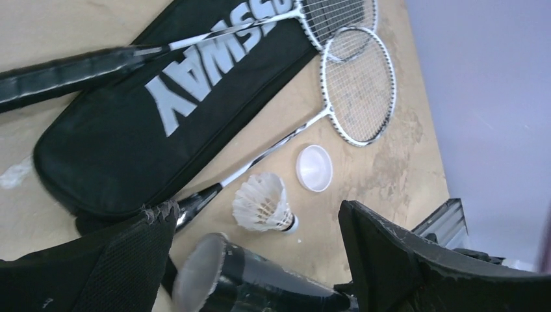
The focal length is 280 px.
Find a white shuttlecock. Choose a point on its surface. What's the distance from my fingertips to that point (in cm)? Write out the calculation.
Where the fingertips would meet: pixel (264, 205), depth ≈ 14.8 cm
White shuttlecock: pixel (253, 208), depth ≈ 32.2 cm
Ahead = object depth − fingertip depth = 32.2 − 14.8 = 17.4 cm
Right of the fingertips ≈ -2.2 cm
Down from the fingertips ≈ 3.2 cm
Distance = √(ahead² + right² + down²) = √(17.4² + (-2.2)² + 3.2²) = 17.8 cm
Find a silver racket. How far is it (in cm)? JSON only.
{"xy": [358, 80], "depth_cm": 50.3}
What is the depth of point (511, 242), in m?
0.662
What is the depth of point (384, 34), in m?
0.600
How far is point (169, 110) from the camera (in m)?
0.272
